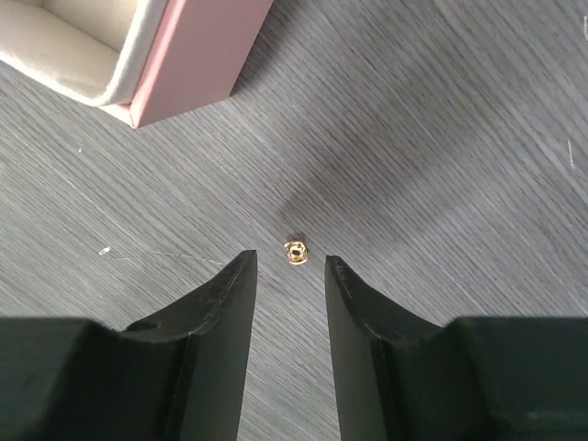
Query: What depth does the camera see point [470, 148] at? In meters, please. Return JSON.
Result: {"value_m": 0.151}
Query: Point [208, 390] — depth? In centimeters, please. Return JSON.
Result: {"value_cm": 6.9}
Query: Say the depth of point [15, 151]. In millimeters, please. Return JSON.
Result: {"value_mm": 174}
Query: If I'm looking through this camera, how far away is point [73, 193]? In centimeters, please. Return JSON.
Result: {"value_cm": 18.0}
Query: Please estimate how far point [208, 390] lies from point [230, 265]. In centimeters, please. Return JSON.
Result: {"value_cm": 6.1}
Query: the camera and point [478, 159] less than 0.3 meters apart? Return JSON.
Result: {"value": true}
